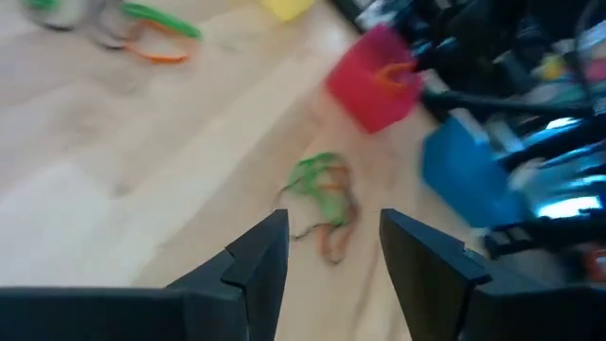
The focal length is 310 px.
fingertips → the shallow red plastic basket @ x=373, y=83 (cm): 34.4
